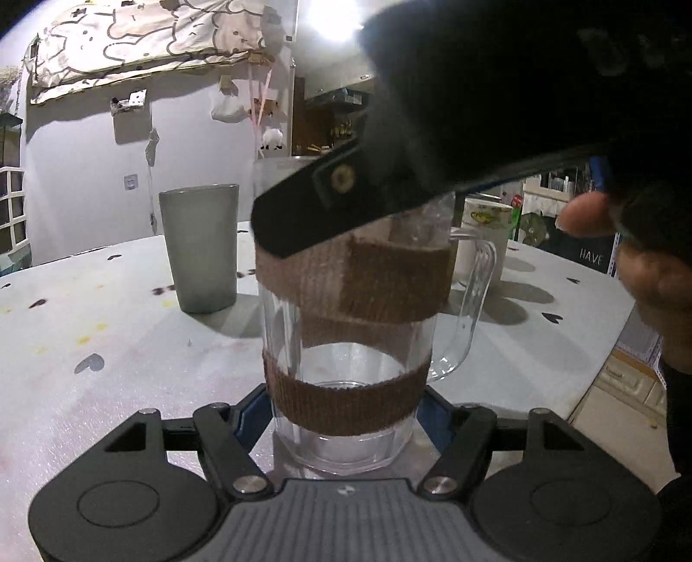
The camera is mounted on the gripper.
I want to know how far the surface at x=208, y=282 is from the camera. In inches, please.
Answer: 10.4
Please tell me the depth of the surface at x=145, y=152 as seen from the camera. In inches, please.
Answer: 35.3
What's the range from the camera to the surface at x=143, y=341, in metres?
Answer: 0.224
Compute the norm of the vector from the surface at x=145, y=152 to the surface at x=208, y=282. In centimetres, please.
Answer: 104.2
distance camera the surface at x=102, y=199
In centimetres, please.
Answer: 86.8
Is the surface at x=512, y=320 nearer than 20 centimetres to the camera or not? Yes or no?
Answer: no
